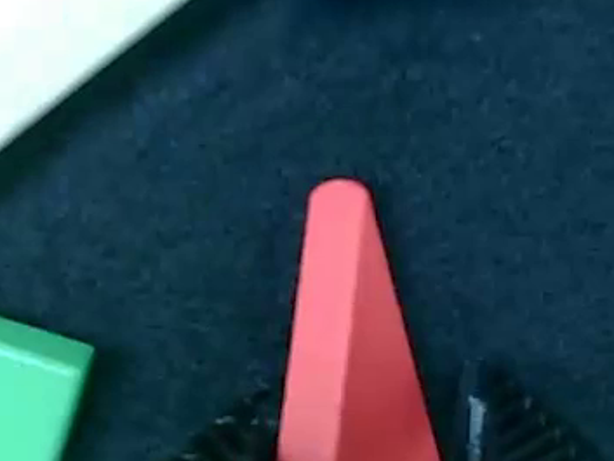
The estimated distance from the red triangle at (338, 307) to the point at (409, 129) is 2.7 cm.
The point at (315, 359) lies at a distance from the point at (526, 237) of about 3.7 cm.
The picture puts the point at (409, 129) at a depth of 11.2 cm.
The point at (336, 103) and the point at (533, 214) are 3.3 cm apart.
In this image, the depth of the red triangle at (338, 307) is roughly 11.1 cm.
